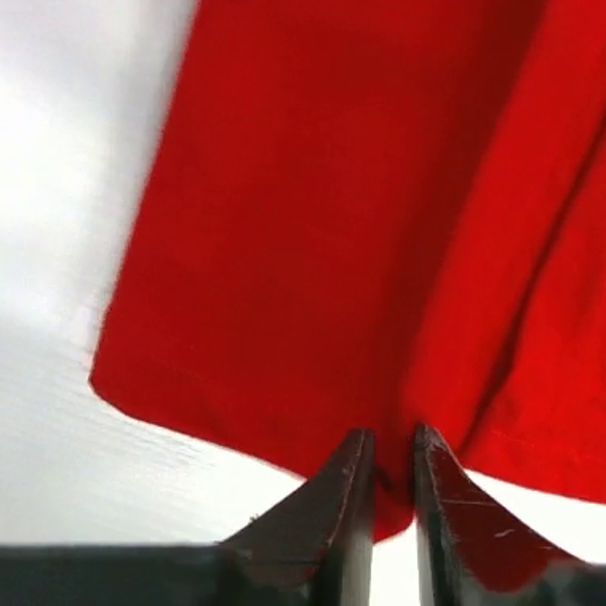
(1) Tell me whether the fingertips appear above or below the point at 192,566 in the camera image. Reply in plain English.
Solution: In the camera image, the fingertips are above the point at 192,566.
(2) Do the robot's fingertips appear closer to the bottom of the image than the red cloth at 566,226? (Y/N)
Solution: Y.
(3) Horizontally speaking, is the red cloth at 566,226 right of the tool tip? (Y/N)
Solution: Y
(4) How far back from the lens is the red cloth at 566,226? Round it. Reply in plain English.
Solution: 7 inches from the camera.
